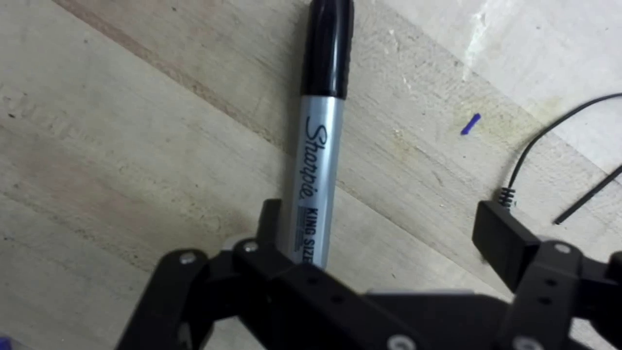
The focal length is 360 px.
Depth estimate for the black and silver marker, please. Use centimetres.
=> 16.1 centimeters
